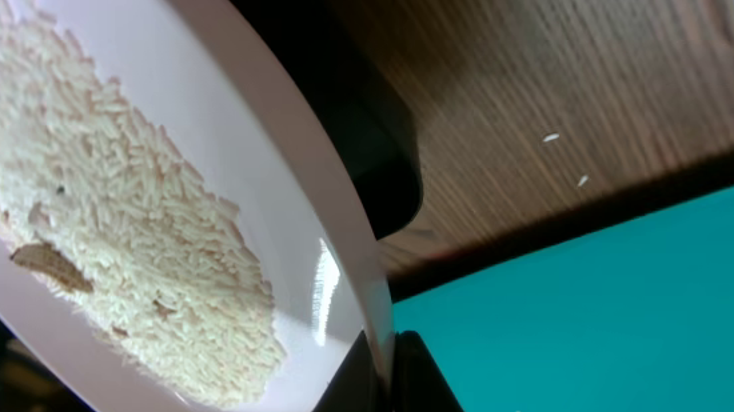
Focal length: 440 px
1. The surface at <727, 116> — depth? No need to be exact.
The estimated depth of the surface at <727, 116> from the camera is 156 mm.
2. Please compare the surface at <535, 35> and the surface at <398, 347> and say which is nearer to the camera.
From the camera's viewpoint, the closer of the surface at <535, 35> and the surface at <398, 347> is the surface at <398, 347>.
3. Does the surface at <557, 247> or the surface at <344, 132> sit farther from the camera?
Checking the surface at <557, 247> against the surface at <344, 132>, the farther from the camera turns out to be the surface at <557, 247>.
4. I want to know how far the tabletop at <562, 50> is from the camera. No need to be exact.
Relative to the camera, the tabletop at <562, 50> sits at a depth of 153 mm.
